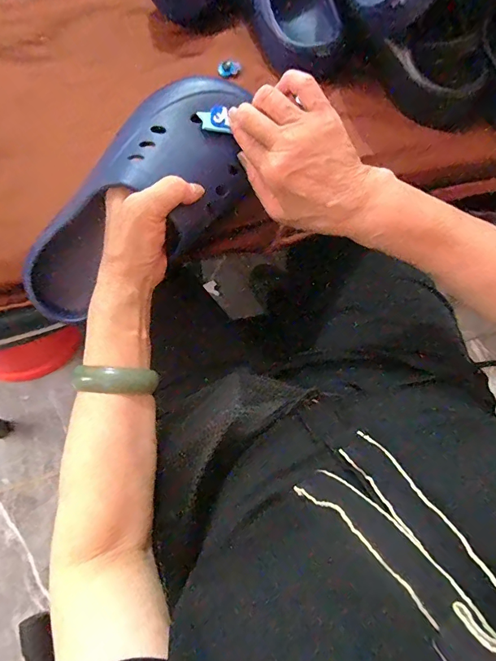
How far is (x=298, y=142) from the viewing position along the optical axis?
0.285 meters

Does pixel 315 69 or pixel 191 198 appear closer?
pixel 191 198

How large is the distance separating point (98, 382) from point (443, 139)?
0.433 meters

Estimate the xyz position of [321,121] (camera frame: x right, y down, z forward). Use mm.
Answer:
(53, -152, 291)

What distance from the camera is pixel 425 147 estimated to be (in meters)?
0.436

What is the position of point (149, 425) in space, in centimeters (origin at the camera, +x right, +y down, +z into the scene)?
(-7.9, 7.7, 32.4)

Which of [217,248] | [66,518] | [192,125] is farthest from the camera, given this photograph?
[217,248]

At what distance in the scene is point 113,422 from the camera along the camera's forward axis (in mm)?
297

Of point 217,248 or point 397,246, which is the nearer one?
point 397,246

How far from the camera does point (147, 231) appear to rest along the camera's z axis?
294mm

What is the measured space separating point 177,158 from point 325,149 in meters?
0.118

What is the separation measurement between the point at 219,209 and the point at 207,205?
1.2 cm

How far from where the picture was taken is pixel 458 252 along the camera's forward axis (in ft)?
1.021

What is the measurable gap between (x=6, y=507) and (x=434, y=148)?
100.6cm

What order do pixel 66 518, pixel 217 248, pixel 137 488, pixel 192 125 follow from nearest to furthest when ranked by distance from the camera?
pixel 66 518, pixel 137 488, pixel 192 125, pixel 217 248

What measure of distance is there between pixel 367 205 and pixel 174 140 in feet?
0.535

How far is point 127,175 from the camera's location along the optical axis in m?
0.303

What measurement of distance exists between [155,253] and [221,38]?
32.0 centimetres

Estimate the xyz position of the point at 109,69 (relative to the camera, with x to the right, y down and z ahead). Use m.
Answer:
(-0.155, -0.291, 0.448)

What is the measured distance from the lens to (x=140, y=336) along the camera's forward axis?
31.8 centimetres

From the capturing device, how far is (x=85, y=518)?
0.269 metres

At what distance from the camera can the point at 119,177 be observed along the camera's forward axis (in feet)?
1.000

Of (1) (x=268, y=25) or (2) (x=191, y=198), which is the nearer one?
(2) (x=191, y=198)
